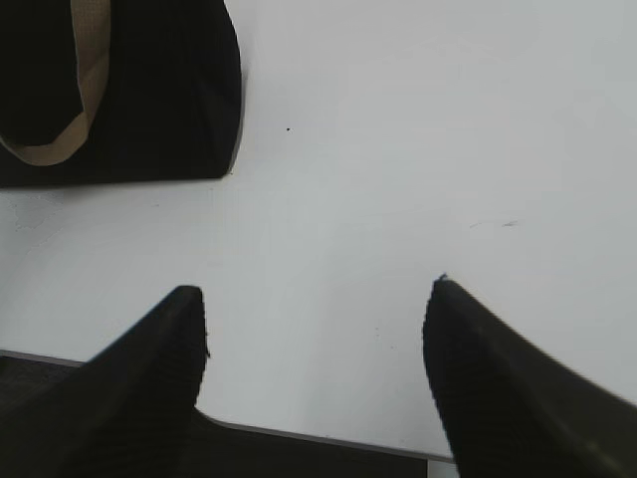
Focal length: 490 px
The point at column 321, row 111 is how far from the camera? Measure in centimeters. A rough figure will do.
47 centimeters
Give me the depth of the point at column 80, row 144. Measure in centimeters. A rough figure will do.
37 centimeters
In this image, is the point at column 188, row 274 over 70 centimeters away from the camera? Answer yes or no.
No
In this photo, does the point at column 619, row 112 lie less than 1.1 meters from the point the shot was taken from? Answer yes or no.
Yes
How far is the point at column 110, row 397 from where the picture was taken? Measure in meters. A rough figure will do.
0.07 meters
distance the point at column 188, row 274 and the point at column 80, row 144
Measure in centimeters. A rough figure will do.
13 centimeters
